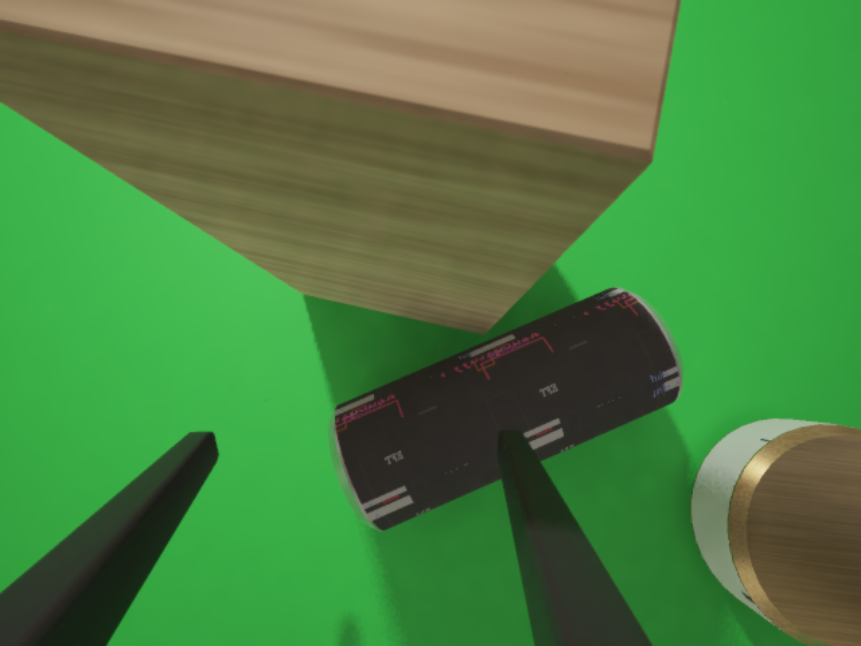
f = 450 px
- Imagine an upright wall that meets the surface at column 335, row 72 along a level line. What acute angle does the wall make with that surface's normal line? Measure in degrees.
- Approx. 0 degrees.
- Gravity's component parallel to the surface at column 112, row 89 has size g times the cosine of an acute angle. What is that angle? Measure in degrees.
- Approx. 0 degrees.
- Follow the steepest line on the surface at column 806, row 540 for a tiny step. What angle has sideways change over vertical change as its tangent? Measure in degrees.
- Approx. 90 degrees.
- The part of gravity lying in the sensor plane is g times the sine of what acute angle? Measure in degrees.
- Approx. 7 degrees.
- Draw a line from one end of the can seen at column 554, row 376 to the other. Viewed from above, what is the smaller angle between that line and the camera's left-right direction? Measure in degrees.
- Approx. 23 degrees.
